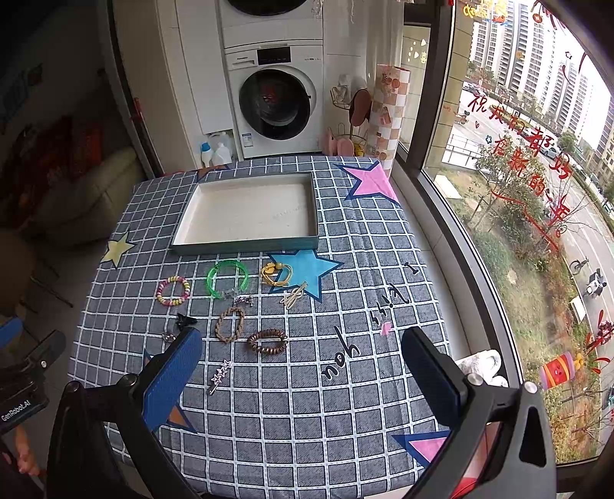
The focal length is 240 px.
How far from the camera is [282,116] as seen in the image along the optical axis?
124.7cm

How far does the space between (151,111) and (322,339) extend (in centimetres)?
136.6

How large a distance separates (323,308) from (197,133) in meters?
1.49

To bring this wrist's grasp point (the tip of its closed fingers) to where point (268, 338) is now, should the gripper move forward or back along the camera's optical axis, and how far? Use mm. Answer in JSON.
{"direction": "forward", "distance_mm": 215}

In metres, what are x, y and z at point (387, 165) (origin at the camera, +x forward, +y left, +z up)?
(1.183, -0.486, 0.542)

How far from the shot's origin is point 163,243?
1.532 feet

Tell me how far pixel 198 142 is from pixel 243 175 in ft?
3.55

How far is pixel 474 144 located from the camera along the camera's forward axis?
73.8 cm

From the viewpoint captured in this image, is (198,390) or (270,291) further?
(270,291)

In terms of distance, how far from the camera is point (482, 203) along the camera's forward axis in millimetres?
805

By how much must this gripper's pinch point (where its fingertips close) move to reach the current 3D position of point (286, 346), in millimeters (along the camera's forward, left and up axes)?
(207, 22, -89)

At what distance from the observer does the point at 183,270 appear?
0.42 meters

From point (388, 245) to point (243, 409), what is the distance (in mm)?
385

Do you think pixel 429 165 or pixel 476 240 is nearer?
pixel 476 240

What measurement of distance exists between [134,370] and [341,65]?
167.6 cm

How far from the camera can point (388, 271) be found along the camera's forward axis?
0.40 m

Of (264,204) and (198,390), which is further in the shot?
(264,204)

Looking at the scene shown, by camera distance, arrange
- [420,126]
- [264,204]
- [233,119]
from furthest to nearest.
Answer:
[233,119] > [420,126] > [264,204]

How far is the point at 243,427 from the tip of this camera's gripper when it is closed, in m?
0.25

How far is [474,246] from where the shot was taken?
2.901 ft

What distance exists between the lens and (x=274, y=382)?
1.000ft

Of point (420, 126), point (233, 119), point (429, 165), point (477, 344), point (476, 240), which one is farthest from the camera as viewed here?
point (233, 119)

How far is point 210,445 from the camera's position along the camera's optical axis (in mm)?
245

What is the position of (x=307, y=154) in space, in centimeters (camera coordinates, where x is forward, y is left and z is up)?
(161.1, -5.4, 79.3)

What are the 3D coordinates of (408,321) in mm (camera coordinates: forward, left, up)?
(348, -175, -97)

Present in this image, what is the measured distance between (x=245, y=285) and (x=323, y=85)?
4.626ft

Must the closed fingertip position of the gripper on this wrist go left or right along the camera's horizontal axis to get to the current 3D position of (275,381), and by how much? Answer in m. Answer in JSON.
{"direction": "left", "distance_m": 0.037}
